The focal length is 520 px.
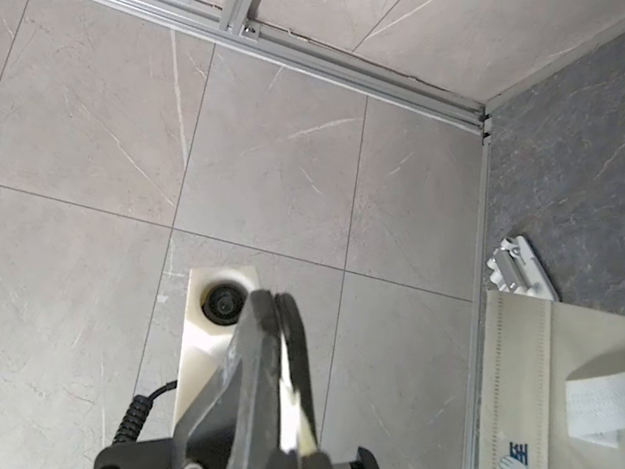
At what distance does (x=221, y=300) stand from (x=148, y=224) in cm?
50.1

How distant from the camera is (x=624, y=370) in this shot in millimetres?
296

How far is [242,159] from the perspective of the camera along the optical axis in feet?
2.424

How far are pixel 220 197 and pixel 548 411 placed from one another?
1.706 ft

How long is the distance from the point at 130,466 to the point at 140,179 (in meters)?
0.567

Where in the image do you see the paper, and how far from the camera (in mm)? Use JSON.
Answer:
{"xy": [294, 423], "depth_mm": 110}

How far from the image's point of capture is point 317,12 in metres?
0.700

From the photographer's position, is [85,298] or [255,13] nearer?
[85,298]

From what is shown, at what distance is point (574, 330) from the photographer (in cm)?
30.0

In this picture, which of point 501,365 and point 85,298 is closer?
point 501,365

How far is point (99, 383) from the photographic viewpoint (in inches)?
25.32

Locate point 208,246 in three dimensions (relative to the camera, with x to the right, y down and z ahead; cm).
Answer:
(-14.1, 1.3, 70.8)

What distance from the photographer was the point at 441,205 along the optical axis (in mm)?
835

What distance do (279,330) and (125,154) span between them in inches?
24.77

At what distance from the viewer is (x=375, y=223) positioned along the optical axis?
0.794 meters

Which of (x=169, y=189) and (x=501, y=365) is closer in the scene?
(x=501, y=365)

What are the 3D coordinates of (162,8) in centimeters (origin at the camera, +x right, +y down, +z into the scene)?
(-21.1, -29.7, 70.2)

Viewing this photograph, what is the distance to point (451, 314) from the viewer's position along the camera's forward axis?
2.663 ft
